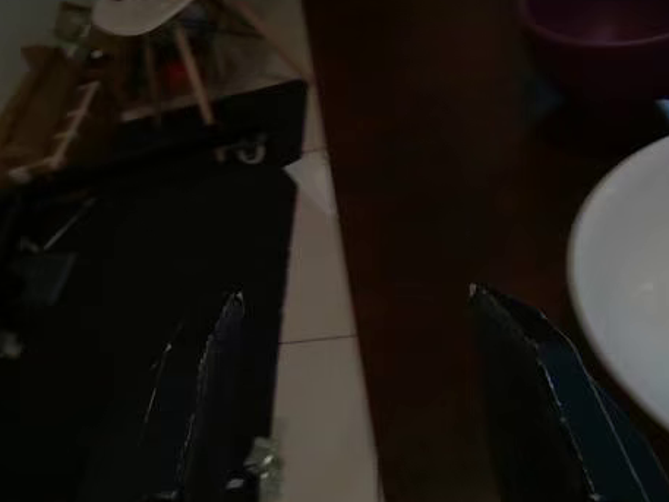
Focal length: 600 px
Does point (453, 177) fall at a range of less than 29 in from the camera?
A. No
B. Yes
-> B.
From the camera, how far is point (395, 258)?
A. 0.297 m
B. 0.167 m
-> A.
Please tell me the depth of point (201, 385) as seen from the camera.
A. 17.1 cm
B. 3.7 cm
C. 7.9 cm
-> C.
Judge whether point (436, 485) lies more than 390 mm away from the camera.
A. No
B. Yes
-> A.
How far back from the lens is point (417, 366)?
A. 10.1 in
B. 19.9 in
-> A.
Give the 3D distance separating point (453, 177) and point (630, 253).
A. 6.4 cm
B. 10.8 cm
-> B.
